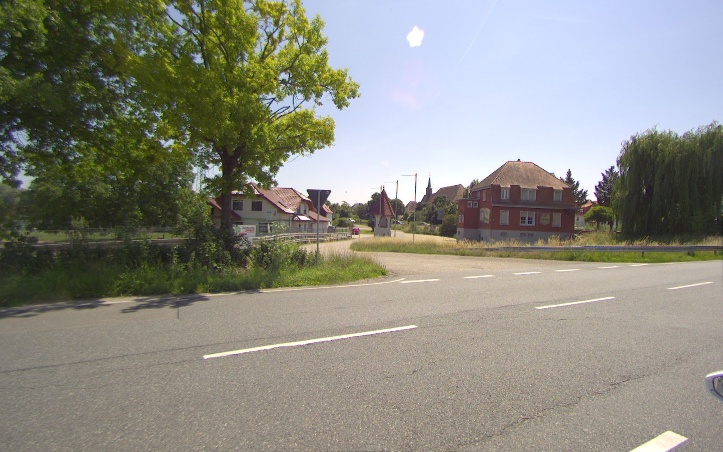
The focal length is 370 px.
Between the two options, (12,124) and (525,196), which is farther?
(525,196)

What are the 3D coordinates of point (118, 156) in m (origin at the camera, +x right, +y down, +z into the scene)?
(-10.09, -2.85, 15.20)

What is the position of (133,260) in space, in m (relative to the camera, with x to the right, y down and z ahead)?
(-5.82, 0.77, 9.33)

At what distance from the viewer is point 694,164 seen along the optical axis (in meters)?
40.4

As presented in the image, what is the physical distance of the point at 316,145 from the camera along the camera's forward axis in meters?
17.4

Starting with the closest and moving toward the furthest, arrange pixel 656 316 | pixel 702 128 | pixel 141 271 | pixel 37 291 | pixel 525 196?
pixel 656 316 < pixel 37 291 < pixel 141 271 < pixel 702 128 < pixel 525 196

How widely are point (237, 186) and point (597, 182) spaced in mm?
69987

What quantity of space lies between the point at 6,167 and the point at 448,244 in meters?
22.0

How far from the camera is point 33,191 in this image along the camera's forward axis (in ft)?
101

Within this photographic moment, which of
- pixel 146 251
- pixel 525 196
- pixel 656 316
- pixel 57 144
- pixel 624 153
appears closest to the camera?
pixel 656 316

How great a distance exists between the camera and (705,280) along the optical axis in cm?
1129

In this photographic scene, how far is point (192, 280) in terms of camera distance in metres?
8.47

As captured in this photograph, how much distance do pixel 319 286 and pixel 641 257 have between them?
18.9 meters

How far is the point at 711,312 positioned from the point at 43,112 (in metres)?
17.0

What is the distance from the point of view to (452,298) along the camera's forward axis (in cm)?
786

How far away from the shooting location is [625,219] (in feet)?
157

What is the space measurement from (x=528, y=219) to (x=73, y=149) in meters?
56.1

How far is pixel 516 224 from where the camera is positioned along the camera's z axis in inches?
2230

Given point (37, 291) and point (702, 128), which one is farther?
point (702, 128)

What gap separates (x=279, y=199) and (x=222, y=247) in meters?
41.1

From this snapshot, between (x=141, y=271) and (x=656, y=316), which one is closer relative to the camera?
(x=656, y=316)

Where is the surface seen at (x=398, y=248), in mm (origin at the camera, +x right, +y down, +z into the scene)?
(2476, 1404, 27026)

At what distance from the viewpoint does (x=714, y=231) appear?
3663cm
